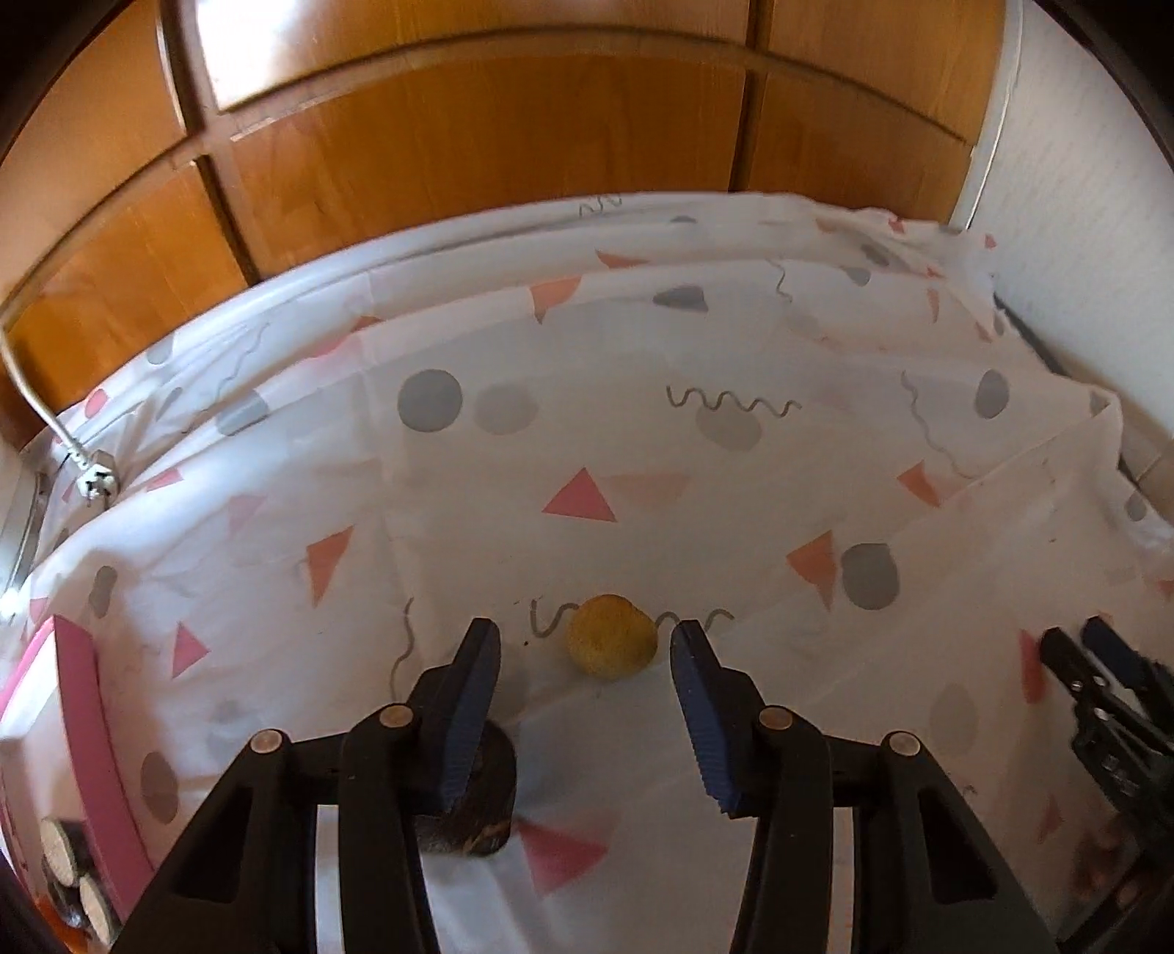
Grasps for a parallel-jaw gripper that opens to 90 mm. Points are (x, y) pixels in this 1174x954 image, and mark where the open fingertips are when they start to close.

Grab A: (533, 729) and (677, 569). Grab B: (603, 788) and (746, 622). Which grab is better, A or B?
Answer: A

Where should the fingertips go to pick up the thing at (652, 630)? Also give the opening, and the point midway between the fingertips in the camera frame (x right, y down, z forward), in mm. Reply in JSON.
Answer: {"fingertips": [[533, 626], [687, 662]], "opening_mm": 49, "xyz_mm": [8, 42, 136]}

